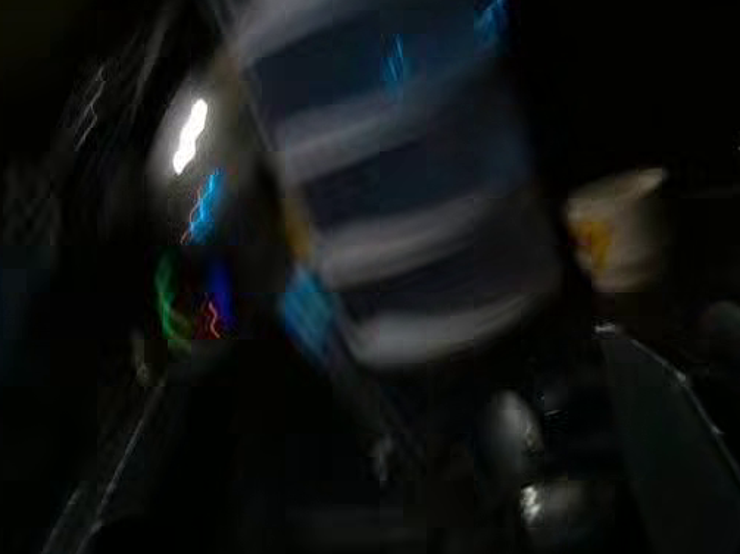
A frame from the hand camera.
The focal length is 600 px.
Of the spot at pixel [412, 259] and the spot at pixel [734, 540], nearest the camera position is the spot at pixel [734, 540].
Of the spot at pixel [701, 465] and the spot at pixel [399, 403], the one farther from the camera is the spot at pixel [399, 403].
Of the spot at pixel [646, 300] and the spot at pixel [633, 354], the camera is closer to the spot at pixel [633, 354].
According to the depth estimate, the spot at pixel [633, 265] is 18.9 inches from the camera.
